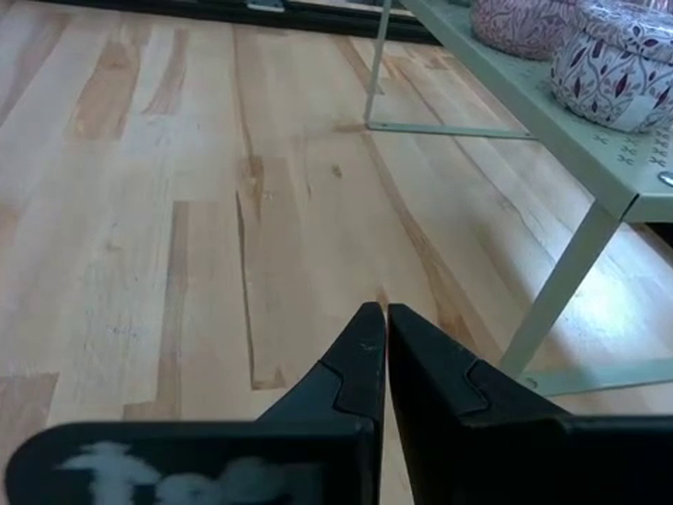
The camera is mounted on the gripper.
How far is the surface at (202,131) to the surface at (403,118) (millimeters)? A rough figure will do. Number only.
210
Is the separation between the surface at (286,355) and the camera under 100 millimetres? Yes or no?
No.
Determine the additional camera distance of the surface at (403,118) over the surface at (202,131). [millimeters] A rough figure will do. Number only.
86
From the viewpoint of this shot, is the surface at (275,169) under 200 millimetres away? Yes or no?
No.
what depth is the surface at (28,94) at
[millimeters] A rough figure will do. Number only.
399
